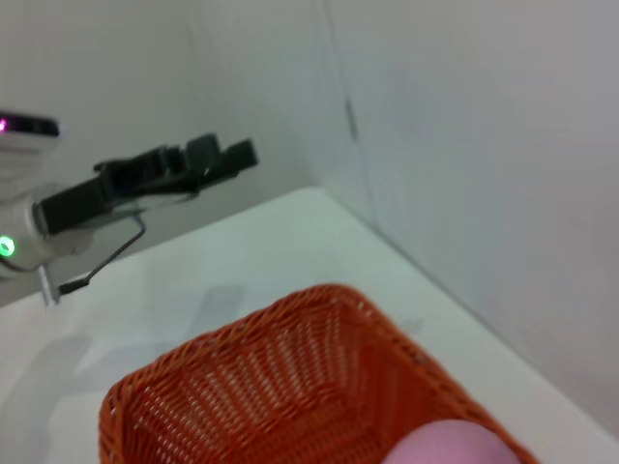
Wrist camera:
<question>Point to the basket, then give the depth in mm. If it isn't there, say 'not visible'.</question>
<answer>x=290, y=387, 455 mm</answer>
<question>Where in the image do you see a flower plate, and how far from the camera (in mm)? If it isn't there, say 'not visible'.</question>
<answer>not visible</answer>
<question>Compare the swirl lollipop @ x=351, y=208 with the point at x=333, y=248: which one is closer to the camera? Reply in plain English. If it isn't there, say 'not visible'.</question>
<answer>not visible</answer>
